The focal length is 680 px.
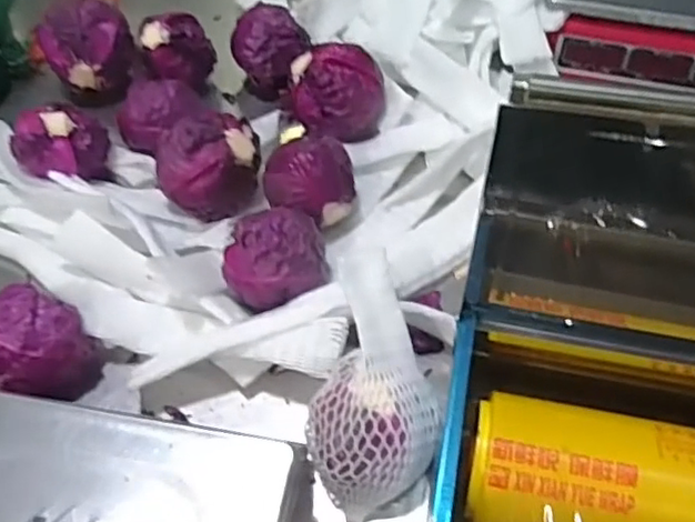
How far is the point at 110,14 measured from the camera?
2.667 feet

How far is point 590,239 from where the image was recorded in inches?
24.98

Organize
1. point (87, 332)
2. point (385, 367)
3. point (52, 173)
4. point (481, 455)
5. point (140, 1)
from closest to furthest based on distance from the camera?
1. point (481, 455)
2. point (385, 367)
3. point (87, 332)
4. point (52, 173)
5. point (140, 1)

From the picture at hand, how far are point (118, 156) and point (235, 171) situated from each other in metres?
0.181

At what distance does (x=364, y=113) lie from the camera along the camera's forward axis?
765 millimetres

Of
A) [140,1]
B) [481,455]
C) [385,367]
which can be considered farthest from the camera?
[140,1]

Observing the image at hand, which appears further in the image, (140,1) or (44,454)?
(140,1)

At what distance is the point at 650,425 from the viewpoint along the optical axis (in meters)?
0.485

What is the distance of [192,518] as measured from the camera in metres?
0.475

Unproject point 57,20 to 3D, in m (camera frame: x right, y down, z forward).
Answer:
(-0.334, -0.276, 0.789)

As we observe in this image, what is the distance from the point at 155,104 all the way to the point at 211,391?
32.7 cm

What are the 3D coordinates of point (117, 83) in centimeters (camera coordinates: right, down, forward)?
(-28.8, -22.1, 85.5)

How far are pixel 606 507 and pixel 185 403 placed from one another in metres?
0.377

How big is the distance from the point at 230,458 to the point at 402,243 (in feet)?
1.000

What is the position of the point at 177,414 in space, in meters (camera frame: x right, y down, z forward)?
(-0.159, 0.144, 0.628)

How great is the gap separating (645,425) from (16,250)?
2.005 feet

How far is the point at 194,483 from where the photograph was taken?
48.7 cm

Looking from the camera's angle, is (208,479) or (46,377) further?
(46,377)

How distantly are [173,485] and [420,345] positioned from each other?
0.887 ft

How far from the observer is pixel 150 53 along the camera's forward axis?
2.650 feet

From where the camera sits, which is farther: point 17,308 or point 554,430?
point 17,308

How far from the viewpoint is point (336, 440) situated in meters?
0.528

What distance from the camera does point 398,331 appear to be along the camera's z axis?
566 mm
